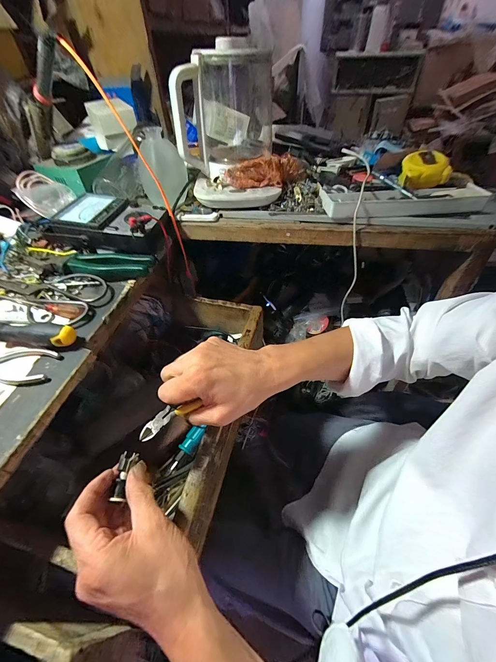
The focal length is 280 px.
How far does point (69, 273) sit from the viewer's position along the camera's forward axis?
1.374 feet

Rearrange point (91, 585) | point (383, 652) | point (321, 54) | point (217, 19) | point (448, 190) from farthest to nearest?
point (321, 54) → point (217, 19) → point (448, 190) → point (383, 652) → point (91, 585)

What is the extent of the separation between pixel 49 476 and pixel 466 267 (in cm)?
71.5

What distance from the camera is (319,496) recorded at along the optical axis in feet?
1.586

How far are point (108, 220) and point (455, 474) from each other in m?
0.578

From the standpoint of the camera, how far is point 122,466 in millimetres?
279

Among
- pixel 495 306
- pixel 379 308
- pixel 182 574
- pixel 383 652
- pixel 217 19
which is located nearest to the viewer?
pixel 182 574

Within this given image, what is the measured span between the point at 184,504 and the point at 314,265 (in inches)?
28.14

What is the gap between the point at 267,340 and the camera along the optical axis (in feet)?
2.567

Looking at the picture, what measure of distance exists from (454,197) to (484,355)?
330 millimetres

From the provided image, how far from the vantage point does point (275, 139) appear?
0.625m

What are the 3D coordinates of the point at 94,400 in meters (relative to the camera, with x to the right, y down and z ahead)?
(-0.251, 0.113, 0.453)

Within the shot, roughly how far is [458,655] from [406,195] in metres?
0.579

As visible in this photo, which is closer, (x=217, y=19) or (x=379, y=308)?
(x=379, y=308)

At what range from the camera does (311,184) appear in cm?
53.8

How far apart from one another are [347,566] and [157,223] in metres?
0.578

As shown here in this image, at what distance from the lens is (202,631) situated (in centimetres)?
20.6

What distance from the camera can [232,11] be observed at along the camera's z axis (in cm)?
118.9

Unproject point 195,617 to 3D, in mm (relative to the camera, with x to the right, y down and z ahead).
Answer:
(-40, 217, 209)

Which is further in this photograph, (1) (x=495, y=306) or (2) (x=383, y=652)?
(2) (x=383, y=652)

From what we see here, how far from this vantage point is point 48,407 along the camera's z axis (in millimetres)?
291

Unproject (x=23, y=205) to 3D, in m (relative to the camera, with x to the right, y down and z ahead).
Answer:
(-0.419, -0.233, 0.516)

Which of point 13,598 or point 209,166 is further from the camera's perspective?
point 209,166
